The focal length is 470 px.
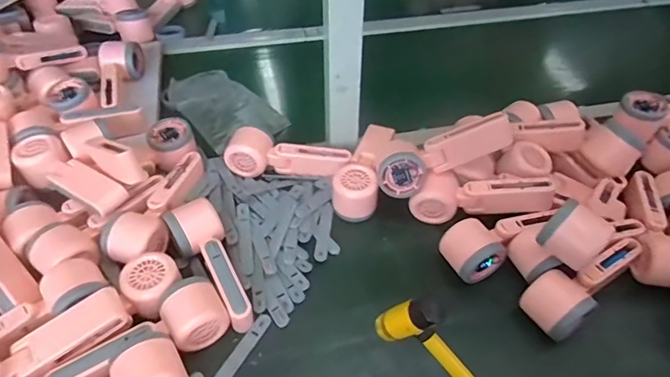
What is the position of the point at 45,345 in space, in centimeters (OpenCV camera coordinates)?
(-27.1, 14.7, 43.8)

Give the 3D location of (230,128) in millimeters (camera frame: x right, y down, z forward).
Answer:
(-155, -88, 692)

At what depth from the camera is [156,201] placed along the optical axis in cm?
56.3

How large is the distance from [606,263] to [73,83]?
2.375 feet

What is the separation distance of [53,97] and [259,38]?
41.3 cm

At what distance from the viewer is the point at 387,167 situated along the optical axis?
557mm

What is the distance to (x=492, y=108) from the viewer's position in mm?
1676

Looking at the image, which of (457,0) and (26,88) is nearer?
(26,88)

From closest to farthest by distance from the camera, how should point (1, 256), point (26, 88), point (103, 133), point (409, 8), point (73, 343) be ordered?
point (73, 343), point (1, 256), point (103, 133), point (26, 88), point (409, 8)

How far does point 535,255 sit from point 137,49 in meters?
0.663

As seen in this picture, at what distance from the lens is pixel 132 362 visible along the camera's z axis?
42.1 centimetres

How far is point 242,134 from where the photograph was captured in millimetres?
629

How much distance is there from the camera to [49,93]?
649 millimetres

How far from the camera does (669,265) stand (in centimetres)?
51.5

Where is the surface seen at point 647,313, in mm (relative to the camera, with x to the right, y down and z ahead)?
(346, 138, 518)

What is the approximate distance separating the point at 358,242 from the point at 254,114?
0.891 feet

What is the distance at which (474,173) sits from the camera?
59.4cm

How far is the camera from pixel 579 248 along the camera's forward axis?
1.536ft

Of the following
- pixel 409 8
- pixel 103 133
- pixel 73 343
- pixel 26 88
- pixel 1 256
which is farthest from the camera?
pixel 409 8

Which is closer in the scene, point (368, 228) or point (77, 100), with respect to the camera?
point (368, 228)

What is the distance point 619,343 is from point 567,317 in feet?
0.280

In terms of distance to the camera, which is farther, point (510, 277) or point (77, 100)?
point (77, 100)

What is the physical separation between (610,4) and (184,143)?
3.191ft
